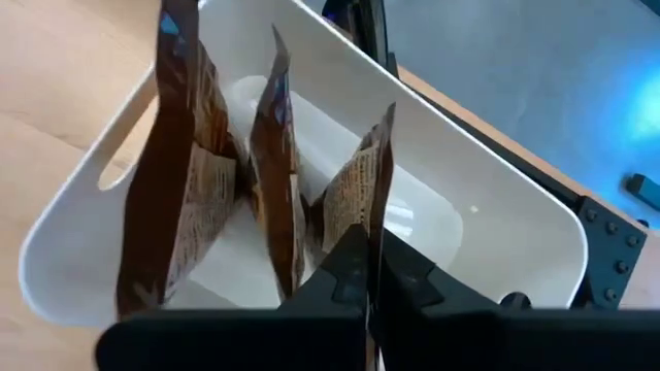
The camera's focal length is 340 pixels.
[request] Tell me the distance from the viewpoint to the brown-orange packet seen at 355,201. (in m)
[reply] 0.111
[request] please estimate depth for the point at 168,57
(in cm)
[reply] 7.3
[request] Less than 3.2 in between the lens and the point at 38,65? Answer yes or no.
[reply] No.
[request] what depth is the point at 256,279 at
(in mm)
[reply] 198
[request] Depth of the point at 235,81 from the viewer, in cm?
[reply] 19.5
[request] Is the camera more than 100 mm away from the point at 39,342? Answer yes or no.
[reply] Yes.
